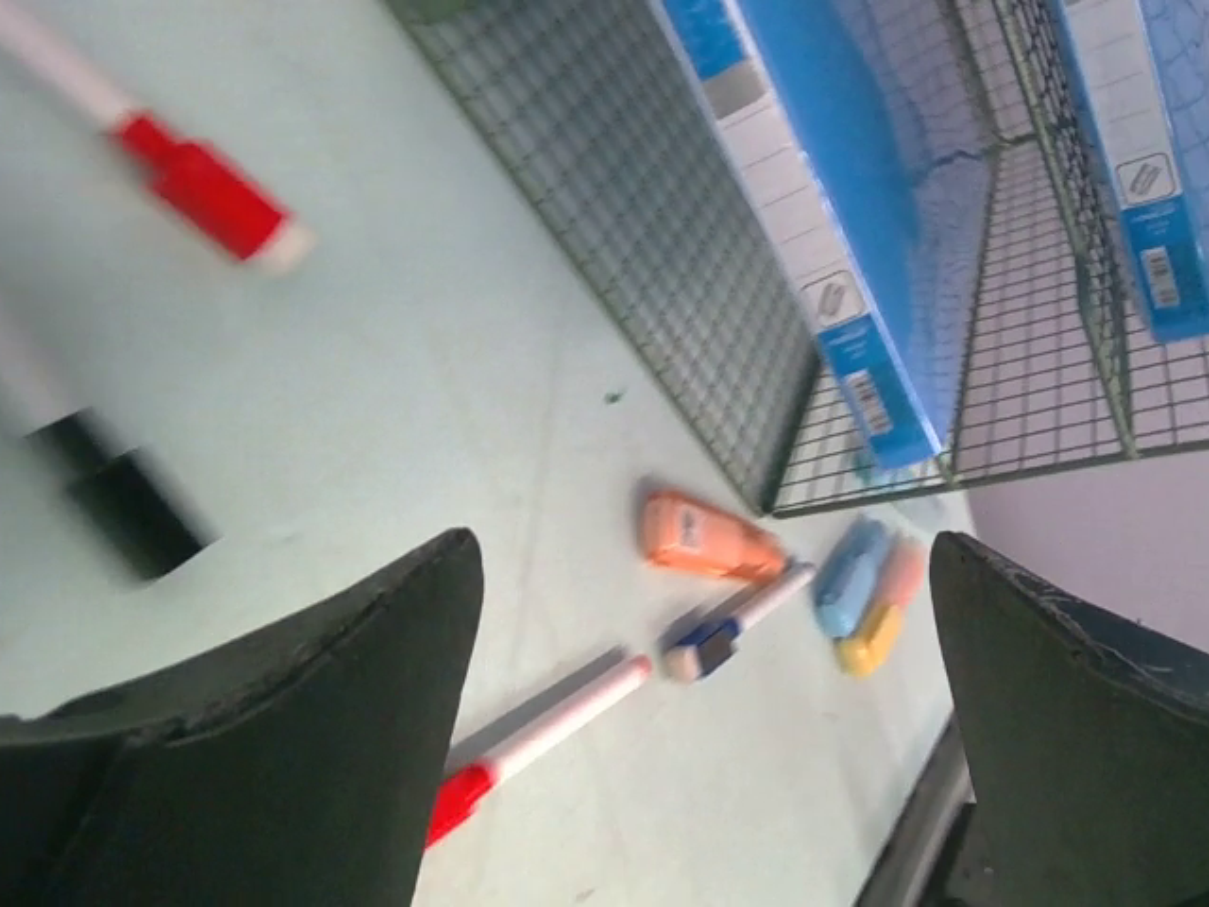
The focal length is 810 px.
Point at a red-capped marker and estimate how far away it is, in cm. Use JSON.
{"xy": [197, 180], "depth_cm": 17.2}
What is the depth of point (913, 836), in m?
0.444
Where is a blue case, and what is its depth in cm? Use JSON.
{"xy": [1160, 55], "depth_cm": 20.9}
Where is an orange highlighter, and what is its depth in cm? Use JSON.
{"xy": [709, 543], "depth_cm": 30.1}
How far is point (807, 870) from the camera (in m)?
0.340
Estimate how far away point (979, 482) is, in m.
0.305
